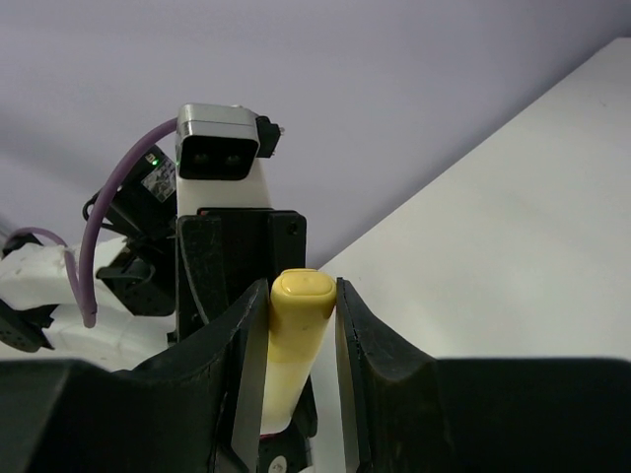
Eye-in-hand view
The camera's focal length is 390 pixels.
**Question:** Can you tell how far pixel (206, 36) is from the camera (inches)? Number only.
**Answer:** 22.9

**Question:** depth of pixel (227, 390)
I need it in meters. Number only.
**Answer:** 0.075

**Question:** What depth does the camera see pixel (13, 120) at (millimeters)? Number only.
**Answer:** 607

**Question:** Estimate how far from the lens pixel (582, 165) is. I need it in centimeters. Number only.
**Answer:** 47.0

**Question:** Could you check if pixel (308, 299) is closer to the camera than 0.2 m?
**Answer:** yes

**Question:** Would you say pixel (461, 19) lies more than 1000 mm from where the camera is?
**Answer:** no

